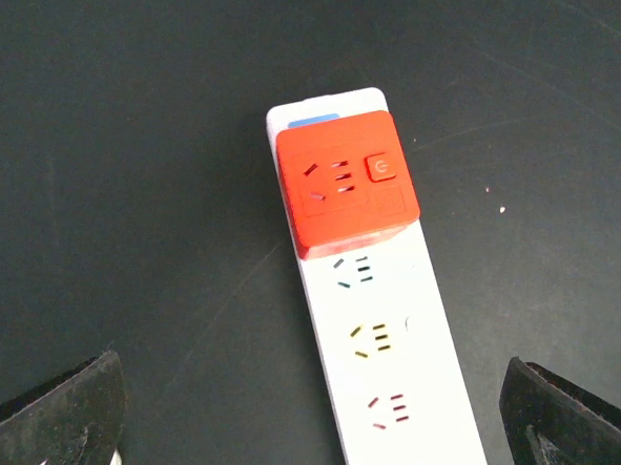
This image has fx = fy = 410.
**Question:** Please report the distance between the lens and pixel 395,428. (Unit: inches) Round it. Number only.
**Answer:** 9

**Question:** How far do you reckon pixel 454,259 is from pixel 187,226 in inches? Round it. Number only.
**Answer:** 7

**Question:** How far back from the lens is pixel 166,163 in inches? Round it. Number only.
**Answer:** 11

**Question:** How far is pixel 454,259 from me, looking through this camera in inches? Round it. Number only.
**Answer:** 11

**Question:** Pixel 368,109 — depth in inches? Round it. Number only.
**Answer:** 11

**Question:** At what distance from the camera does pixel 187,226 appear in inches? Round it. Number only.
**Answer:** 11

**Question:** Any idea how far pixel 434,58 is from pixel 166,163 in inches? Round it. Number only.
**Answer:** 8

